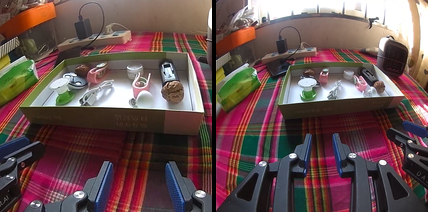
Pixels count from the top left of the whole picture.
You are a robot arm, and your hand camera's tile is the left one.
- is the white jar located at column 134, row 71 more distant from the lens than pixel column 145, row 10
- no
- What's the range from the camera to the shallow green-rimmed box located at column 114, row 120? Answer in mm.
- Approximately 159 millimetres.
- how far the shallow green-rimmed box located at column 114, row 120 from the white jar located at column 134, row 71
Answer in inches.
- Roughly 4.3 inches.
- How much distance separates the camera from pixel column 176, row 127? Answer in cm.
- It's roughly 13.9 centimetres from the lens.
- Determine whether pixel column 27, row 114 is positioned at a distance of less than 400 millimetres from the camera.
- yes
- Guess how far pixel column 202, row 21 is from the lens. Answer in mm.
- That's 404 millimetres.
